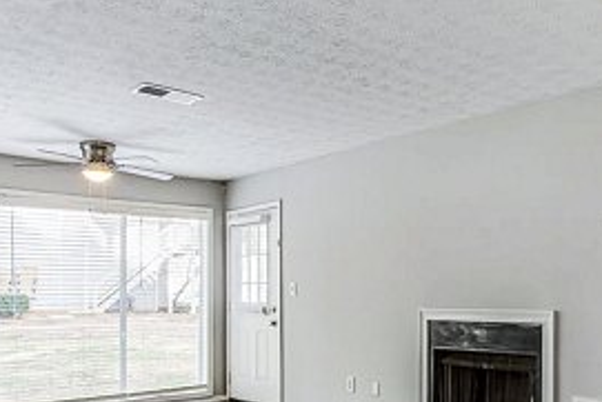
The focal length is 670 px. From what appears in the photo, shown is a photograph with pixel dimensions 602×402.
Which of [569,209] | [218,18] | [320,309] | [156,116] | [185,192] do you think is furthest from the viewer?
[185,192]

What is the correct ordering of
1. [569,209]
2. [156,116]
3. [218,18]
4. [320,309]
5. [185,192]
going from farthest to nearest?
[185,192]
[320,309]
[156,116]
[569,209]
[218,18]

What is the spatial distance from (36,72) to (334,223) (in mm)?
2837

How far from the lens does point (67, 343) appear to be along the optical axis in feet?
21.6

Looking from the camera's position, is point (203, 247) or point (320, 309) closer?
point (320, 309)

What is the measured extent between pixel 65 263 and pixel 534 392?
4583 millimetres

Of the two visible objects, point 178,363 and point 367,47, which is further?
point 178,363

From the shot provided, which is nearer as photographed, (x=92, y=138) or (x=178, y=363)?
(x=92, y=138)

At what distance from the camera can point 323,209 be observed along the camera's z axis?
20.6 feet

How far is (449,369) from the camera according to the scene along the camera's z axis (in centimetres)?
497

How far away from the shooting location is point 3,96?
464cm

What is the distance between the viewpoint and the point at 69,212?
6.79m

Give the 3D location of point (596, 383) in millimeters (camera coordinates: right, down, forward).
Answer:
(1873, 1147, 3926)

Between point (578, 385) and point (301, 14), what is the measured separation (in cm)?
280

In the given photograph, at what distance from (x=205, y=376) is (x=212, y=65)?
4375 mm

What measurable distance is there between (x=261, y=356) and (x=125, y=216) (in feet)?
6.54

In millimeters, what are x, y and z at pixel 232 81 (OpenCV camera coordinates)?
(-398, -704, 4266)

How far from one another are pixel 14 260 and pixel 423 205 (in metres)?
3.79

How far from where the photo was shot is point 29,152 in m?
6.26

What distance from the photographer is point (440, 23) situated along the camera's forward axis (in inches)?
131

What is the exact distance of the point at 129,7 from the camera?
10.8ft

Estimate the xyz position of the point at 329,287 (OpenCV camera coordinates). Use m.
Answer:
(0.28, 0.81, 6.13)

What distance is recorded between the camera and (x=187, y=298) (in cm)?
742
